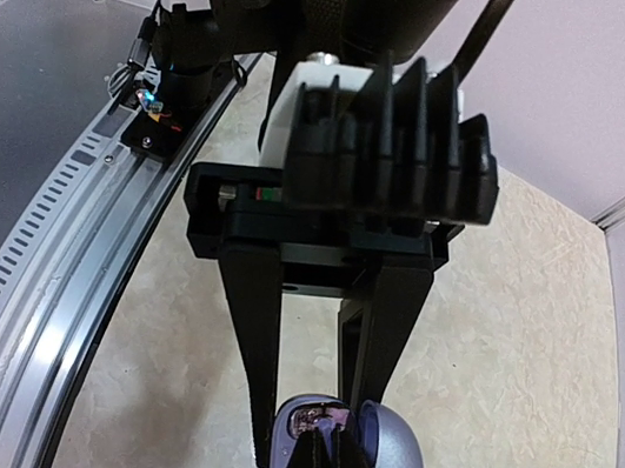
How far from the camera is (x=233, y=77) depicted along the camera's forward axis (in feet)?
1.671

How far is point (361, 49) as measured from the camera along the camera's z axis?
5.79 inches

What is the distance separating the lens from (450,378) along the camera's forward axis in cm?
40.5

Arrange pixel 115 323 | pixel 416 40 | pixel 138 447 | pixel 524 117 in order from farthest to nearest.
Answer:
pixel 524 117 > pixel 115 323 > pixel 138 447 > pixel 416 40

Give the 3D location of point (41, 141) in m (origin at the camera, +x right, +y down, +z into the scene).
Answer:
(-0.312, -0.107, 0.383)

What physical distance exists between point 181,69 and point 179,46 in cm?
3.3

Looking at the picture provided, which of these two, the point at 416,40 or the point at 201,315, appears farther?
the point at 201,315

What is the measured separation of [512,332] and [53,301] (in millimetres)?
521

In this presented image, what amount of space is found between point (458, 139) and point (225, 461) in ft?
1.114

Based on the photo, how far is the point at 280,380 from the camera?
35.3cm

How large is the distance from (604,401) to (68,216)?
0.746m

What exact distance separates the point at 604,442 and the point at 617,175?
47.2cm

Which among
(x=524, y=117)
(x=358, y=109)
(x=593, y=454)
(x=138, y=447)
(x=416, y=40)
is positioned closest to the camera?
(x=358, y=109)

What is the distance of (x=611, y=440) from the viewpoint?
0.430 meters

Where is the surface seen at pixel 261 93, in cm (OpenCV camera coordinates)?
(-6.8, -18.9, 51.6)

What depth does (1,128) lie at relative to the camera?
37.1 centimetres

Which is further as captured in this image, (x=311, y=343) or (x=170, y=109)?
(x=170, y=109)

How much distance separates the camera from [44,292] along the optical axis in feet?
1.039

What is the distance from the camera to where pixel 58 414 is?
27.4cm

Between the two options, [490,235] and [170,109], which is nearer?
[170,109]

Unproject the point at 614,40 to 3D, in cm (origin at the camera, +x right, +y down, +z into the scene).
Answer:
(42.5, -27.7, 40.9)

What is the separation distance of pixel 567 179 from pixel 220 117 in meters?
0.620

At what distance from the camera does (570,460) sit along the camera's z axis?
0.397 meters
